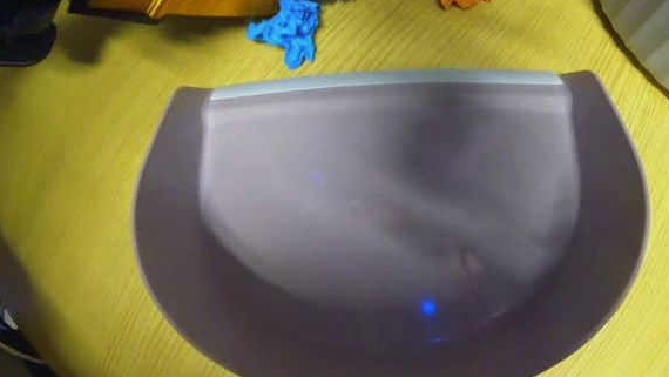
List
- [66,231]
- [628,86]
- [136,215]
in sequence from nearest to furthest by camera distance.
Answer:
[136,215] < [628,86] < [66,231]

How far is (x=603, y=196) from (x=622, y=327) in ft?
0.301

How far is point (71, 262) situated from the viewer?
0.715ft

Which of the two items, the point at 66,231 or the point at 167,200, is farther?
the point at 66,231

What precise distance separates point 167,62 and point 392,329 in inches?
9.40

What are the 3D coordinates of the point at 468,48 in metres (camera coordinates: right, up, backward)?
(0.076, 0.095, -0.198)

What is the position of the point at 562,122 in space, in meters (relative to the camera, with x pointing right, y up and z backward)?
(0.110, 0.038, -0.156)

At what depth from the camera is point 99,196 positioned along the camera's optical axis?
0.223 meters

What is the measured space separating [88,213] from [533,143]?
27.8cm

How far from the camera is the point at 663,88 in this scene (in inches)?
6.56

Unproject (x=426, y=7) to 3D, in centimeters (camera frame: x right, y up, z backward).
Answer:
(5.4, 13.2, -20.9)

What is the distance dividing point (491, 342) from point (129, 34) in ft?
1.106

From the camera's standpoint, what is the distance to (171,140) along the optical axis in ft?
0.556

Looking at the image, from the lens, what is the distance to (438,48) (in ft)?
0.660

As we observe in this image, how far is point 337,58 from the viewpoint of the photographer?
21.1 cm

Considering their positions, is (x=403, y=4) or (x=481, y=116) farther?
(x=403, y=4)

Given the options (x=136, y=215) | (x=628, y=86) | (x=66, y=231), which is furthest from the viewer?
(x=66, y=231)

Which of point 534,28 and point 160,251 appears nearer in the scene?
point 160,251

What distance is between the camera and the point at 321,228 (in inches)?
6.74

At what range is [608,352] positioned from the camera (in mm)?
144

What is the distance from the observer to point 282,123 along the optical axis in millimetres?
183

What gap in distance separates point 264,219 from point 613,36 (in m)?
0.255

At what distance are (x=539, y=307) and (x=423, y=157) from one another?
92 millimetres
